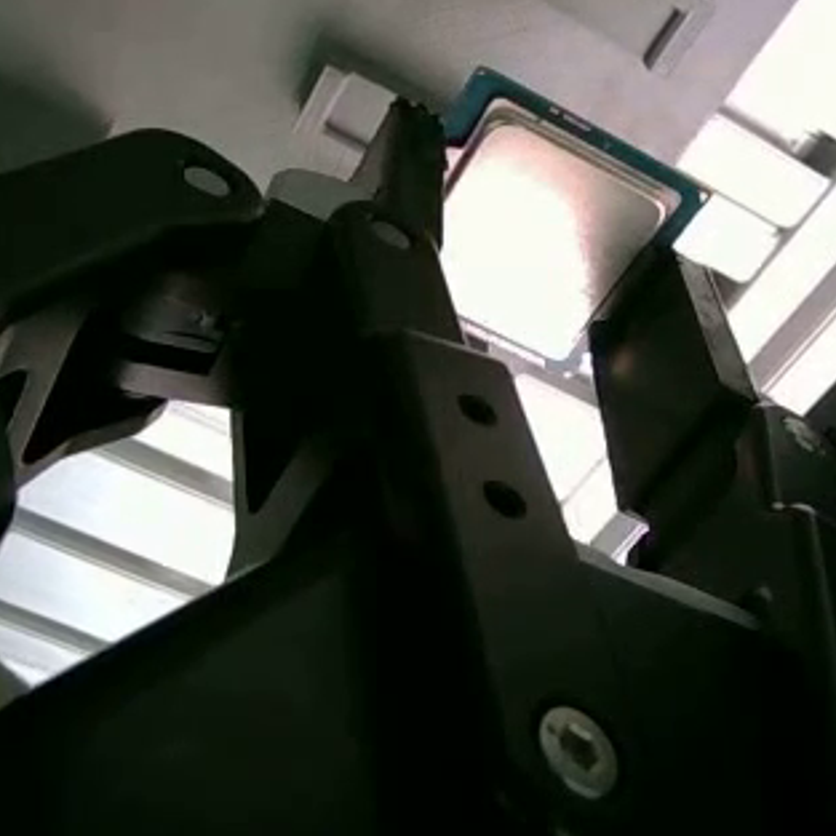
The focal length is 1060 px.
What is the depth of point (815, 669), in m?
0.084
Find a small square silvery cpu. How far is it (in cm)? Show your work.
Pixel: (554, 204)
Endpoints: (482, 327), (592, 129)
Size in pixels = sqrt((592 - 482)**2 + (327 - 129)**2) = 227 px
Actual size ~ 3.3 cm
Depth = focal length * actual size / size in pixels = 1060 * 3.3 / 227 = 15.4 cm
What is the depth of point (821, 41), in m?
0.219
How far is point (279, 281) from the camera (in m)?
0.115
